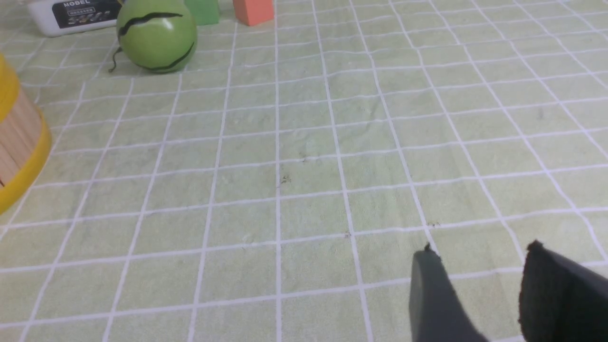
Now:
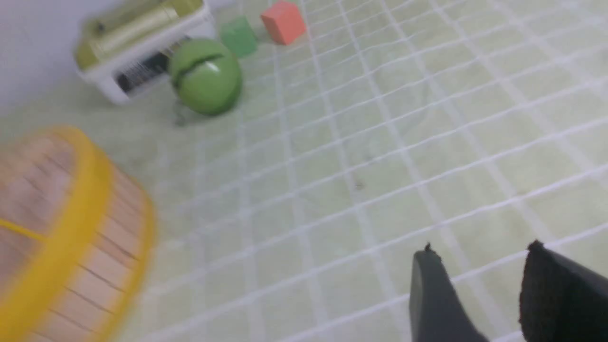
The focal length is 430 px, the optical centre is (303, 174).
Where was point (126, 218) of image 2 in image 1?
[17, 146]
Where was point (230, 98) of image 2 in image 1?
[177, 60]
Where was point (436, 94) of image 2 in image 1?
[382, 112]
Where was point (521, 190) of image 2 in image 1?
[437, 220]
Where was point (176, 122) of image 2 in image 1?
[109, 68]
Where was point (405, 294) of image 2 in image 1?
[298, 295]
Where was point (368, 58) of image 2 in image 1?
[327, 61]
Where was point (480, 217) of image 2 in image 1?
[391, 236]
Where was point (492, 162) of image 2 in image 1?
[416, 187]
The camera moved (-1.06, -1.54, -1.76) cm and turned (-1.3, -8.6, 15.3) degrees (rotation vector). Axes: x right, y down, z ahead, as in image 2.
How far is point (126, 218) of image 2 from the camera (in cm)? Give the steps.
In image 1: (17, 146)
Lens distortion: small
With the camera's turn undone = (17, 146) rotated by (1.3, 8.6, -15.3) degrees = (103, 201)
Disparity in x = 103 - 126 = -23 px
Pixels from centre = 103 - 303 = -200 px
Depth = (focal length * move right - pixels from centre * move ahead) / disparity = (430 * (-1.06) - (-200) * (-1.76)) / (-23) = (-455.8 - 352) / (-23) = -807.8 / (-23) = 35.1 cm
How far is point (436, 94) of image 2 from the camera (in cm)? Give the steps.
In image 1: (382, 112)
Lens distortion: small
With the camera's turn undone = (382, 112) rotated by (1.3, 8.6, -15.3) degrees = (429, 71)
Disparity in y = 71 - 94 = -23 px
Pixels from centre = 71 - 174 = -103 px
Depth = (focal length * move down - pixels from centre * move ahead) / disparity = (430 * (-1.54) - (-103) * (-1.76)) / (-23) = (-662.2 - 181.28) / (-23) = -843.48 / (-23) = 36.7 cm
